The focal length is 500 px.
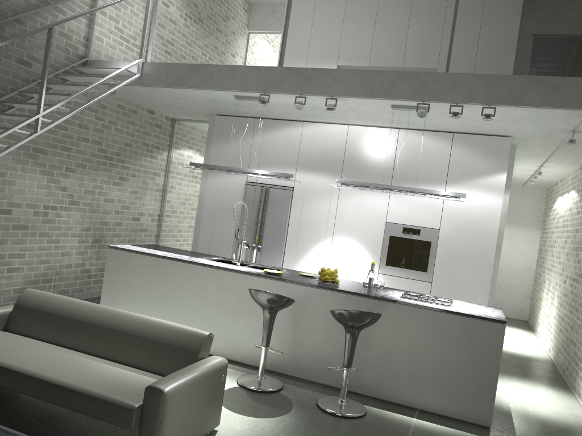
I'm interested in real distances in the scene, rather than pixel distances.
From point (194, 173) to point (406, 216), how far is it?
3.74 metres

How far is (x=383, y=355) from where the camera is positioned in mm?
4835

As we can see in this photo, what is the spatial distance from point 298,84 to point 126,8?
3.33 metres

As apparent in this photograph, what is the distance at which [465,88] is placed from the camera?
199 inches

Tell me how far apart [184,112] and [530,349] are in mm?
6788

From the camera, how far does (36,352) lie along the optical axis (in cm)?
363

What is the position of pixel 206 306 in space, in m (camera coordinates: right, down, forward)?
(-0.92, 0.97, 5.51)

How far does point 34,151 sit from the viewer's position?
6150mm

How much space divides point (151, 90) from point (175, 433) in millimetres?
4767

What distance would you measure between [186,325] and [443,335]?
273 cm

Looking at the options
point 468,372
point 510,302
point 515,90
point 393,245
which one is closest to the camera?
point 468,372

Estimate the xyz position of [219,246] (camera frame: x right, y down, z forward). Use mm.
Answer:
(-1077, 425, 7607)

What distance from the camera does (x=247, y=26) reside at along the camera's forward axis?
1080 centimetres

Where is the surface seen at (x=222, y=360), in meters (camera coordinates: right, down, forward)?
(-0.50, 1.04, 3.67)

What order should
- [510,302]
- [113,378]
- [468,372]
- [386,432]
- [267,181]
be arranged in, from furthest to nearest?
[510,302], [267,181], [468,372], [386,432], [113,378]

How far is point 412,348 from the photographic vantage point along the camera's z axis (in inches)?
187

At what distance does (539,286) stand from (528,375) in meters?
4.21

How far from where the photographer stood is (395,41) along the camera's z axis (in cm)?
895

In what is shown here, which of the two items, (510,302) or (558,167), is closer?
(558,167)

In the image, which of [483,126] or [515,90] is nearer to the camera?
[515,90]

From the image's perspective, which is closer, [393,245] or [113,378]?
[113,378]

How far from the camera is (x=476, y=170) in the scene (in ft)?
21.0

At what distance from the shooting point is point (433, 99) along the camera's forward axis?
16.9ft
